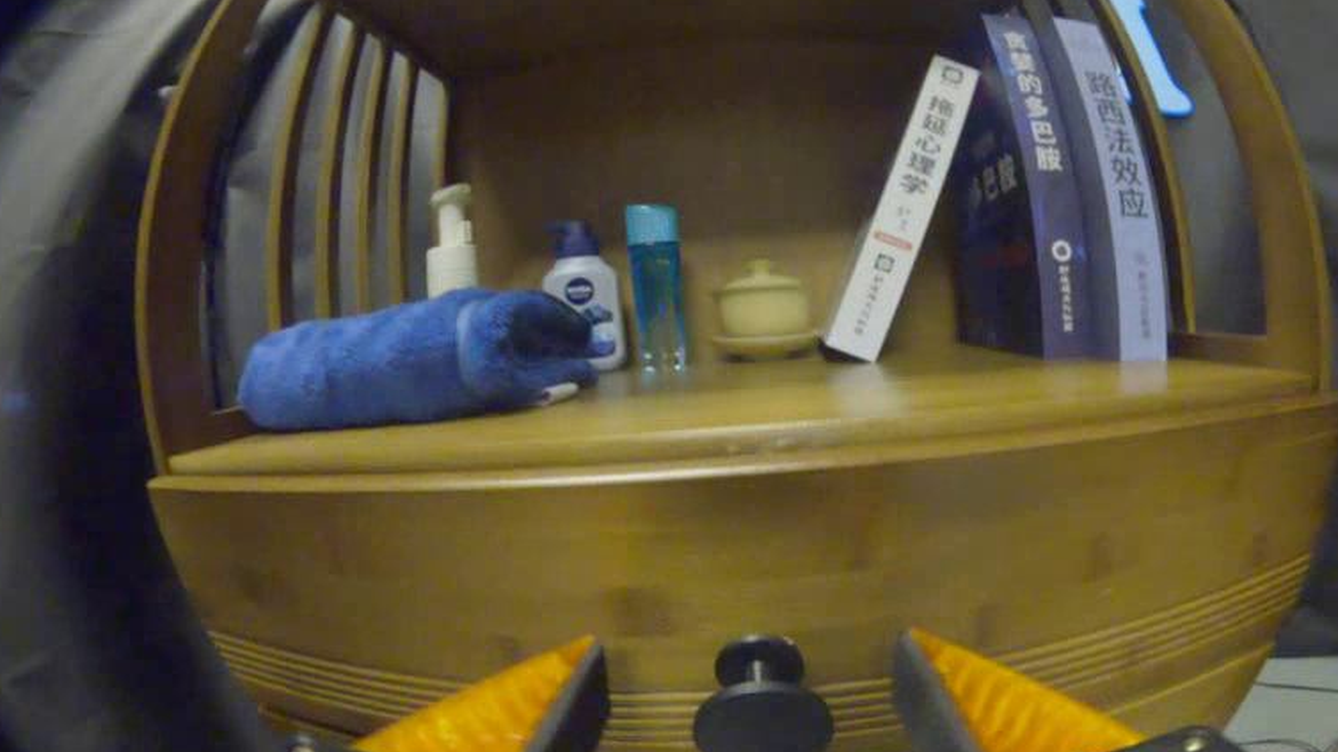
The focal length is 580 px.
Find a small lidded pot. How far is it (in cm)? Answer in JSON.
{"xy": [764, 306], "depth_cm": 40.5}
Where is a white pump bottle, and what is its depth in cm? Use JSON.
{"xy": [452, 240], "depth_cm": 39.7}
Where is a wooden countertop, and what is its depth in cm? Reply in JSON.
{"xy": [848, 413], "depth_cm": 17.9}
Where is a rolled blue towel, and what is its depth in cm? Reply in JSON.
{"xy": [414, 361], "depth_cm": 21.6}
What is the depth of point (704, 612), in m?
0.163
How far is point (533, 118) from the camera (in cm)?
46.3
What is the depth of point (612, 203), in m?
0.486
